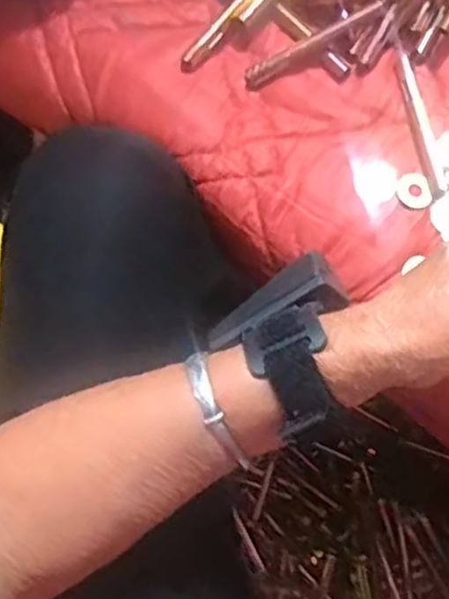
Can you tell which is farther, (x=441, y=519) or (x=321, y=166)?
(x=441, y=519)

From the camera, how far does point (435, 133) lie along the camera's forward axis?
1.341 feet

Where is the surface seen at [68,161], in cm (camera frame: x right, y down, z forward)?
(-8.0, -7.2, 37.3)

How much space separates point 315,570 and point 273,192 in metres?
0.434

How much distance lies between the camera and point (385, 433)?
762mm

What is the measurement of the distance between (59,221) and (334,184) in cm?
15.5

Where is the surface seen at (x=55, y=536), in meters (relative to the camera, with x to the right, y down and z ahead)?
(-0.070, 0.099, 0.303)

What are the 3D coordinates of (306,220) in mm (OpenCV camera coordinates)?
(48, -46, 399)

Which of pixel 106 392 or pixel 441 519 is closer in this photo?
pixel 106 392

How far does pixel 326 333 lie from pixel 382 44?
21.2 cm

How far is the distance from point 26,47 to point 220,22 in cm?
12.2

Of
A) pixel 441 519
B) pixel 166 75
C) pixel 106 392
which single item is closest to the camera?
pixel 106 392

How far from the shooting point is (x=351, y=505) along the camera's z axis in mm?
706

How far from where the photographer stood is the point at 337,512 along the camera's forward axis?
0.723m

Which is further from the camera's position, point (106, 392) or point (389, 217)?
point (389, 217)

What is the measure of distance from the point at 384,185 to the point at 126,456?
209 mm

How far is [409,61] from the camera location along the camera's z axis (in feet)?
1.370

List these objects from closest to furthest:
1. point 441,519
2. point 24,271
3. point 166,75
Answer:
point 24,271, point 166,75, point 441,519

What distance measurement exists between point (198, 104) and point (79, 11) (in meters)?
0.096

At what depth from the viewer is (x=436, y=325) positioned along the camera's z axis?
11.09 inches

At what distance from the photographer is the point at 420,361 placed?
288 millimetres

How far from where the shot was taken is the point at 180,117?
1.364 ft

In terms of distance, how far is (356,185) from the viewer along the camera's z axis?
0.399m
